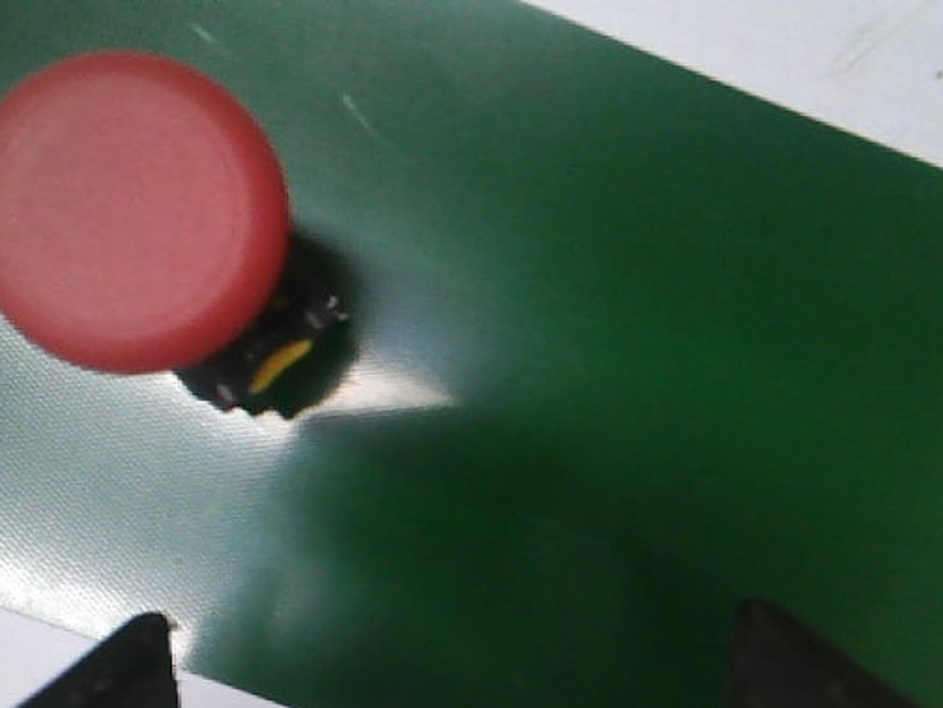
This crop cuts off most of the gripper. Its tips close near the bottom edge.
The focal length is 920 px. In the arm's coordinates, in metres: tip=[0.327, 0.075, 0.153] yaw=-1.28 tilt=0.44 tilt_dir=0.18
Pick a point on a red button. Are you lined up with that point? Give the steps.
Red button: at (126, 214)
Spot straight below the gripper: (455, 615)
Error right in the image ≈ -0.036 m
Error up in the image ≈ 0.054 m
Image right, in the arm's axes = (cos(yaw), sin(yaw)) = (cos(-1.28), sin(-1.28)) = (0.287, -0.958)
Image up, in the arm's axes = (-sin(yaw), cos(yaw)) = (0.958, 0.287)
Move = error right × image right + error up × image up = -0.036 × (0.287, -0.958) + 0.054 × (0.958, 0.287) = (0.041, 0.050) m
New position = tip + move = (0.327, 0.075) + (0.041, 0.050) = (0.368, 0.125) m
Distance to move = √(0.041² + 0.050²) = 0.065 m
Lined up (within 0.02 m)? 0.065 ≥ 0.02, so no
